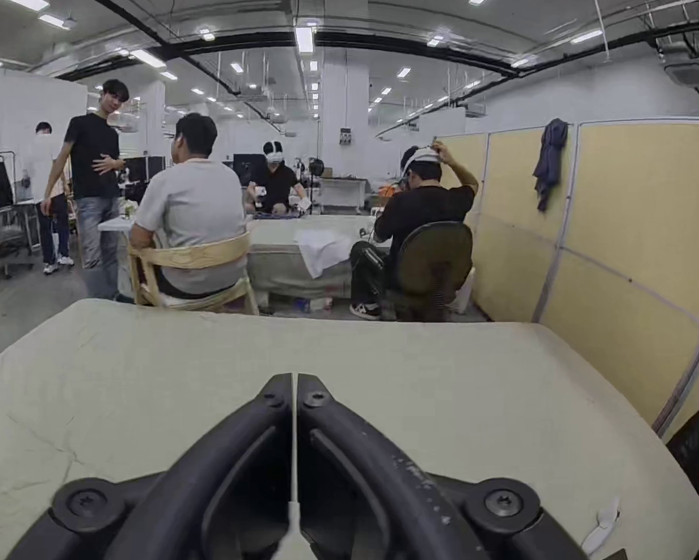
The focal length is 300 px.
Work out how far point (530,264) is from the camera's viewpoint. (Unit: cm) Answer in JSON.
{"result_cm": 165.7}
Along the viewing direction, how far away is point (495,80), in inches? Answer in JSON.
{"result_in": 250.8}
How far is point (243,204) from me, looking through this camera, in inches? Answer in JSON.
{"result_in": 49.4}
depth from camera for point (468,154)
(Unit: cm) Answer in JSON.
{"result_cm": 240.4}
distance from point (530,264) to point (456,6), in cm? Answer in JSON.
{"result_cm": 716.5}
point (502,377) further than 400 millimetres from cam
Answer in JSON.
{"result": true}
